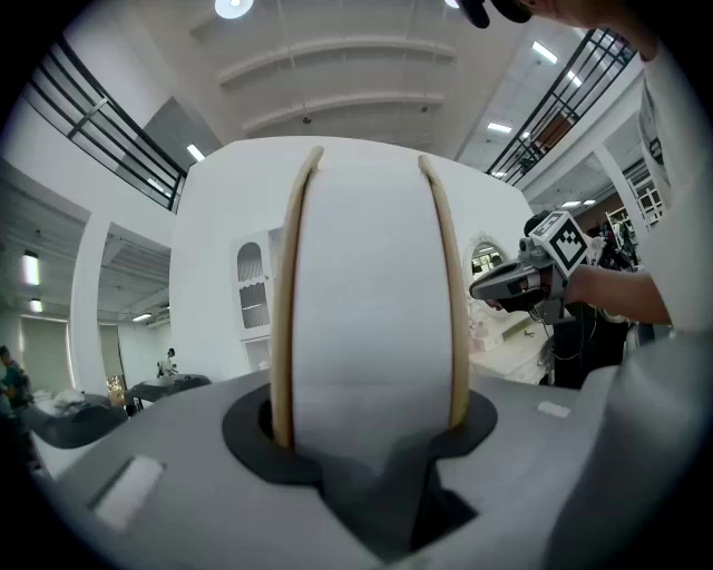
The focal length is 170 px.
Point <495, 182> is how far from the camera, in meters?
Answer:
Estimated at 1.4 m.
Point <231, 275> — depth, in meters?
Answer:
Roughly 0.9 m from the viewpoint.
Is it the case that point <490, 369> is closer to the camera than point <238, 208>?
Answer:
Yep.
Could you check if point <333, 153> is closer to the camera than 2 m?
Answer:
Yep.
Point <333, 153> to point <234, 169>, how far, in meters?
Answer:
I'd say 1.1 m.
